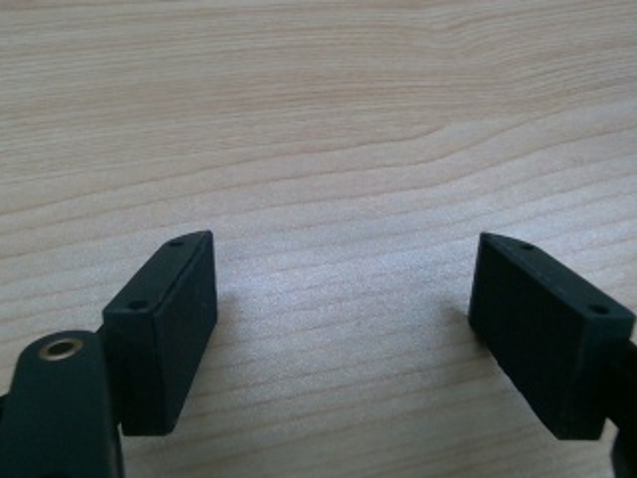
<question>distance from camera to pixel (182, 204)? [centimetres]</question>
<answer>12.5</answer>
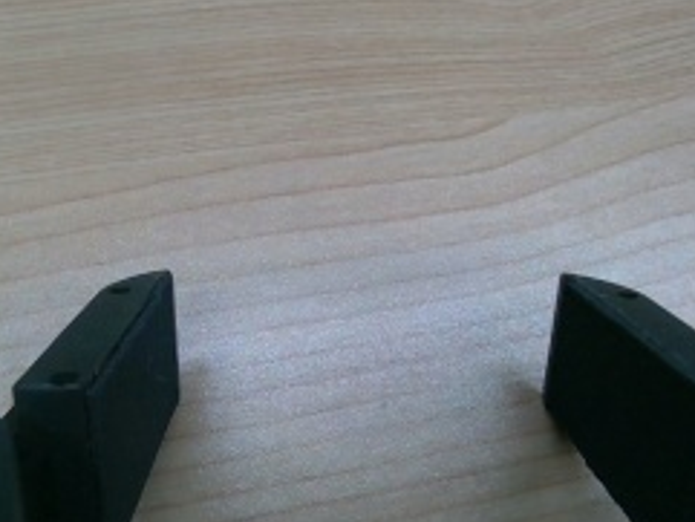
<question>distance from camera to pixel (471, 214)? [centimetres]</question>
<answer>13.1</answer>
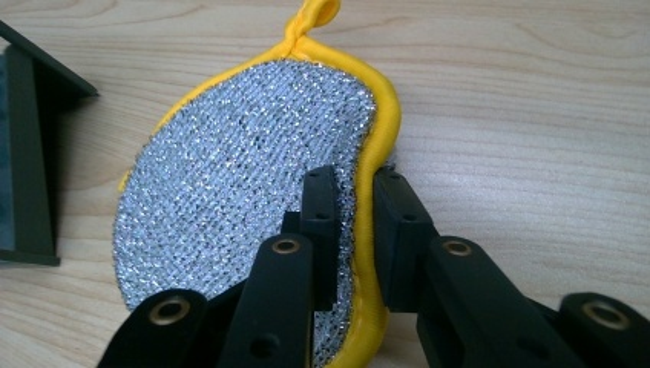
<question>distance from camera to pixel (405, 282)? [centimetres]</question>
<answer>7.6</answer>
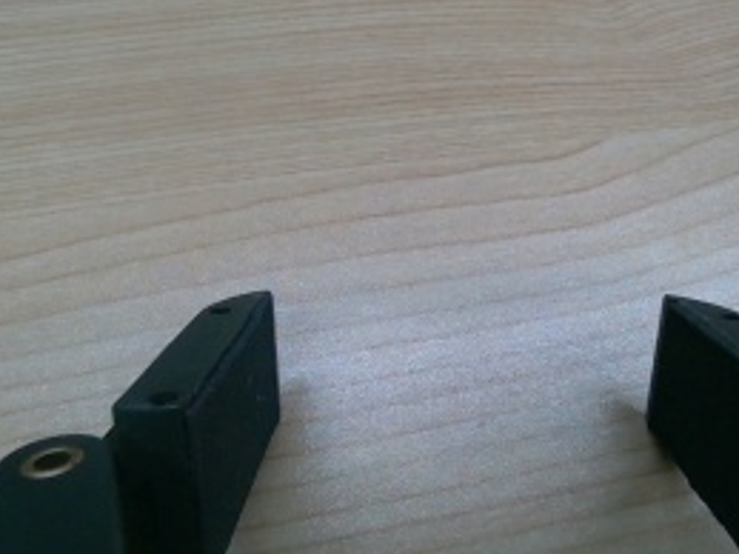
<question>distance from camera to pixel (366, 461)? [centimetres]</question>
<answer>10.6</answer>
